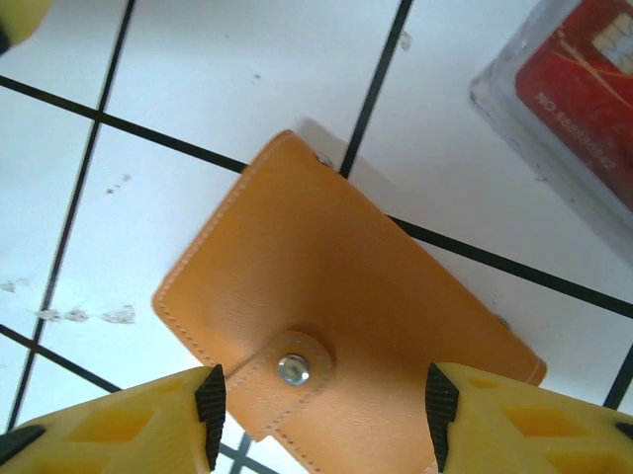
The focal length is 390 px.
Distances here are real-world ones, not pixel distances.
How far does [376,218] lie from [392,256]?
12mm

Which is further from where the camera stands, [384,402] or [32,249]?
[32,249]

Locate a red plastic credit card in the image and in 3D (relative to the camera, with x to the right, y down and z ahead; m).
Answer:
(584, 80), at (0.064, -0.038, 0.092)

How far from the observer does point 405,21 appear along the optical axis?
12.4cm

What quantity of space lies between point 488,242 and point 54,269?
0.545 feet

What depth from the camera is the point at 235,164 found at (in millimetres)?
139

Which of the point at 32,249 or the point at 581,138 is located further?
the point at 32,249

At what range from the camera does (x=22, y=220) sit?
16.3 centimetres

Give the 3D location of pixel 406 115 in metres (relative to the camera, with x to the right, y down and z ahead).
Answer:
(0.029, -0.041, 0.125)

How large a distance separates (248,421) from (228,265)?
0.168ft

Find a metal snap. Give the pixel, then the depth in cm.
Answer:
(292, 367), 12.1 cm

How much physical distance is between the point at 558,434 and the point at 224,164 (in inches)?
4.78

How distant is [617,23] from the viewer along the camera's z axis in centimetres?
8.0

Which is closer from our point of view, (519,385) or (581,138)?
(519,385)

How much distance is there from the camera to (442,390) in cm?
8.1

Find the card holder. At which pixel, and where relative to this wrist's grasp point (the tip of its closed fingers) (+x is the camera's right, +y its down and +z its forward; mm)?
(346, 336), offset (7, -5, 26)

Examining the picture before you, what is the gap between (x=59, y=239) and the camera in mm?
158

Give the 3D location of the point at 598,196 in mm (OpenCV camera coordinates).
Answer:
(82, -13, 112)

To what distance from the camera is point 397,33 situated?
12.5 centimetres

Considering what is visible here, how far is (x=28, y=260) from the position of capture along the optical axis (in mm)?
163

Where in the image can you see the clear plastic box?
[495,91]
